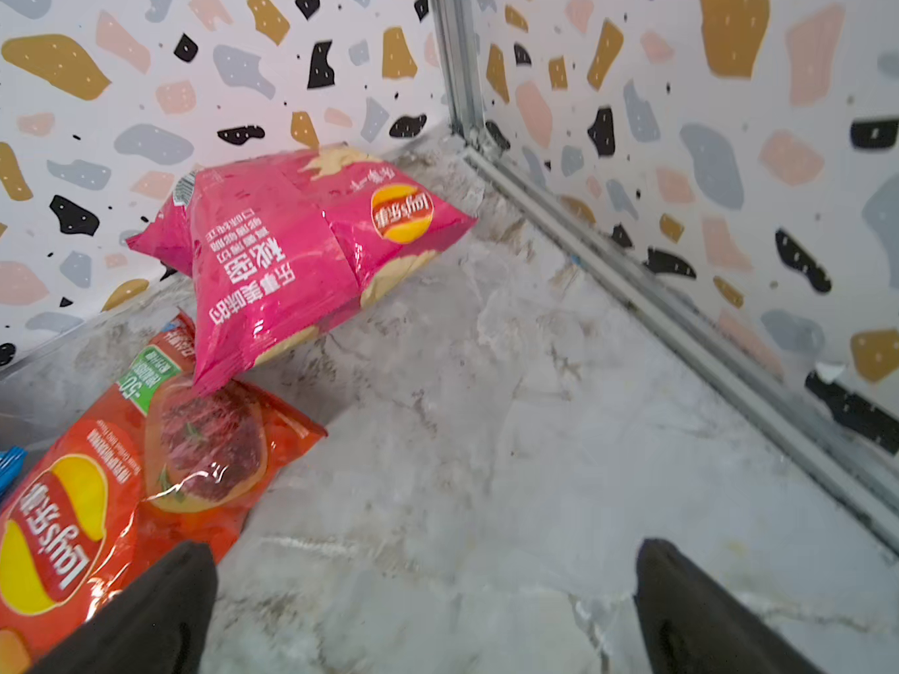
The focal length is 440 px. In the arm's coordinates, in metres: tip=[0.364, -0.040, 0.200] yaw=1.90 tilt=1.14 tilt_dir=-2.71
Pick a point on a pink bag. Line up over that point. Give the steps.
Pink bag: at (304, 231)
Where the gripper would land: (500, 637)
Gap right in the picture ≈ -0.090 m
Gap up in the picture ≈ 0.182 m
Picture right, in the arm's axes = (cos(yaw), sin(yaw)) = (cos(1.90), sin(1.90)) = (-0.323, 0.946)
Picture up, in the arm's axes = (-sin(yaw), cos(yaw)) = (-0.946, -0.323)
Move = gap right · picture right + gap up · picture up = -0.090 · (-0.323, 0.946) + 0.182 · (-0.946, -0.323) = (-0.143, -0.144) m
Goal = tip + move = (0.364, -0.040) + (-0.143, -0.144) = (0.221, -0.184) m
Length of the move = √((-0.143)² + (-0.144)²) = 0.203 m
Lined up already (within 0.02 m)? 0.203 ≥ 0.02, so no
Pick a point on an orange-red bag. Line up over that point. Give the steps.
Orange-red bag: at (159, 470)
Where the gripper would land: (500, 637)
Gap right in the picture ≈ -0.184 m
Gap up in the picture ≈ 0.071 m
Picture right, in the arm's axes = (cos(yaw), sin(yaw)) = (cos(1.90), sin(1.90)) = (-0.323, 0.946)
Picture up, in the arm's axes = (-sin(yaw), cos(yaw)) = (-0.946, -0.323)
Move = gap right · picture right + gap up · picture up = -0.184 · (-0.323, 0.946) + 0.071 · (-0.946, -0.323) = (-0.008, -0.197) m
Goal = tip + move = (0.364, -0.040) + (-0.008, -0.197) = (0.356, -0.237) m
Length of the move = √((-0.008)² + (-0.197)²) = 0.197 m
Lined up already (within 0.02 m)? 0.197 ≥ 0.02, so no
